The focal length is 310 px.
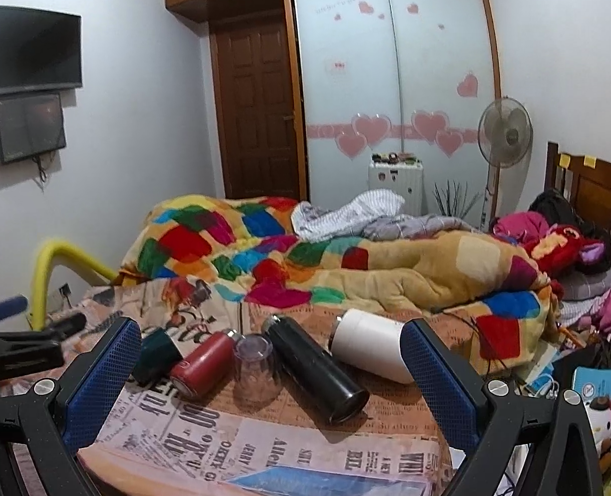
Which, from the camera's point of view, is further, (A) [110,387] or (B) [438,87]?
(B) [438,87]

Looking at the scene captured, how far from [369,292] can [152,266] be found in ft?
2.061

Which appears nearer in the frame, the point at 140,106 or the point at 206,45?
the point at 140,106

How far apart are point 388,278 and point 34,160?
1.514 metres

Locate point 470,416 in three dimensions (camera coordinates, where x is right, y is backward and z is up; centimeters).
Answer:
(4.8, -6.9, -4.7)

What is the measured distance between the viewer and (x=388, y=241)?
2.973ft

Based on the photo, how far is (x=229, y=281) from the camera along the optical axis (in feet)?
2.882

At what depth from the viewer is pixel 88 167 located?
1.326 meters

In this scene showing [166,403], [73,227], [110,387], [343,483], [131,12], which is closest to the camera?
[110,387]

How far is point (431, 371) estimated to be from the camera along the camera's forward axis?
0.094m

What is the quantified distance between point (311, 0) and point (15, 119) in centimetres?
201.4

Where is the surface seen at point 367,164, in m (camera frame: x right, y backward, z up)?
(0.451, -2.145, 0.595)

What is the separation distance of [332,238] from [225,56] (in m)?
2.462

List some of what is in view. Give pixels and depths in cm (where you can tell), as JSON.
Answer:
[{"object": "black flask", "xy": [314, 367], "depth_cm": 38.0}, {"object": "yellow rail", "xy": [47, 275], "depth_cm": 105.3}, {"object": "clear glass", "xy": [255, 367]}, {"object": "white tumbler", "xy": [369, 347], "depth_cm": 39.9}, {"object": "newspaper-print cloth", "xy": [277, 449], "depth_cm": 32.5}, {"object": "dark green cup", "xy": [158, 353], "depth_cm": 41.4}]

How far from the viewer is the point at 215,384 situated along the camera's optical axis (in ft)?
1.329

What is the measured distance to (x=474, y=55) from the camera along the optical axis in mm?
1662

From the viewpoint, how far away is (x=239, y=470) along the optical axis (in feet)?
0.969

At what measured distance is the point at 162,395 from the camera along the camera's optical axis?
1.305ft
